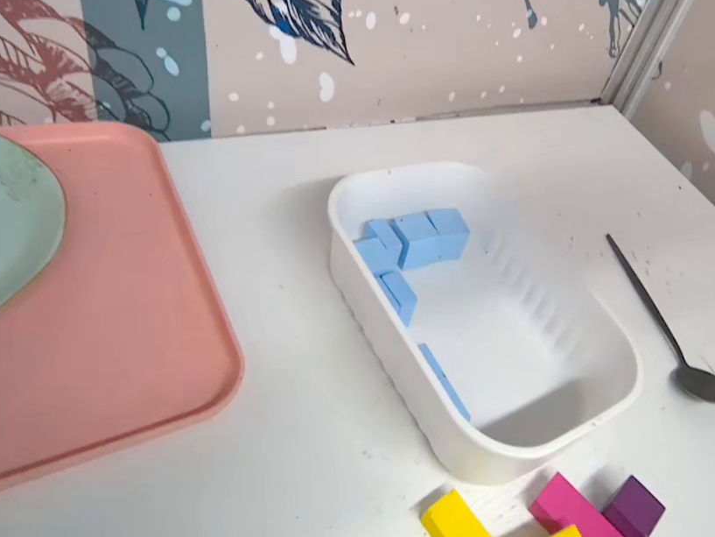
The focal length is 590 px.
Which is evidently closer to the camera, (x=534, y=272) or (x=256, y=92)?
(x=534, y=272)

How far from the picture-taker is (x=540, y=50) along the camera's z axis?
28.03 inches

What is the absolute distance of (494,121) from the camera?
2.245 ft

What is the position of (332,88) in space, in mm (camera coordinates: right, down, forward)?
(-19, -171, 621)

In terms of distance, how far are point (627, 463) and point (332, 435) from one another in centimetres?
21.8

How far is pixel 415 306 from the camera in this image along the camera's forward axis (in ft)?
1.44

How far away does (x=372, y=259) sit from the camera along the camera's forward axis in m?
0.45

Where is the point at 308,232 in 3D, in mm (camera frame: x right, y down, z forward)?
(-35, -28, 508)

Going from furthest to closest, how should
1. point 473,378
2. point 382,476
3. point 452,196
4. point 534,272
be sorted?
point 452,196, point 534,272, point 473,378, point 382,476

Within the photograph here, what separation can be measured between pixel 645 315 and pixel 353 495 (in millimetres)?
322

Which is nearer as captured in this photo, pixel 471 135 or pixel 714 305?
pixel 714 305

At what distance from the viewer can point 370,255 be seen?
1.492 ft

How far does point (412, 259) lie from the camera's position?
0.49 m

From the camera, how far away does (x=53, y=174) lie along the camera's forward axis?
0.46 m

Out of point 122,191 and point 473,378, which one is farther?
point 122,191

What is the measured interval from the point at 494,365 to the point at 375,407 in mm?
101

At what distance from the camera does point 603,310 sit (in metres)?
0.42

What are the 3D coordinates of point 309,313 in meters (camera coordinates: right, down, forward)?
(-0.031, 0.031, 0.453)

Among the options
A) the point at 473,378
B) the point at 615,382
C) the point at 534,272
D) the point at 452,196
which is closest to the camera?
the point at 615,382

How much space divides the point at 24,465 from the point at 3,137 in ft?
0.76

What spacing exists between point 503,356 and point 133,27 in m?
0.38

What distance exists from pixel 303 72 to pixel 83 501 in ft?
1.29

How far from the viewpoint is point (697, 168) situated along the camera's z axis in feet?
2.42
